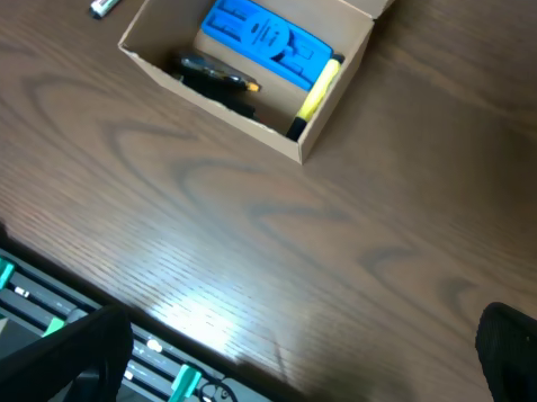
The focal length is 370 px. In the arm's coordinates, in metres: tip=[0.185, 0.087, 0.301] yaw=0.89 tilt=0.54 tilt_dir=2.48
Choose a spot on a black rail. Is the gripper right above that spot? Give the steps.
Black rail: at (12, 292)
Spot straight below the gripper: (305, 260)
Error right in the picture ~ -0.315 m
Error up in the picture ~ -0.037 m
Picture right, in the arm's axes = (cos(yaw), sin(yaw)) = (cos(0.89), sin(0.89)) = (0.629, 0.777)
Picture up, in the arm's axes = (-sin(yaw), cos(yaw)) = (-0.777, 0.629)
Move = error right * picture right + error up * picture up = -0.315 * (0.629, 0.777) + (-0.037) * (-0.777, 0.629) = (-0.169, -0.268) m
New position = tip + move = (0.185, 0.087) + (-0.169, -0.268) = (0.016, -0.181) m
Distance to move = sqrt((-0.169)**2 + (-0.268)**2) = 0.317 m
Lined up (within 0.02 m)? 0.317 >= 0.02, so no
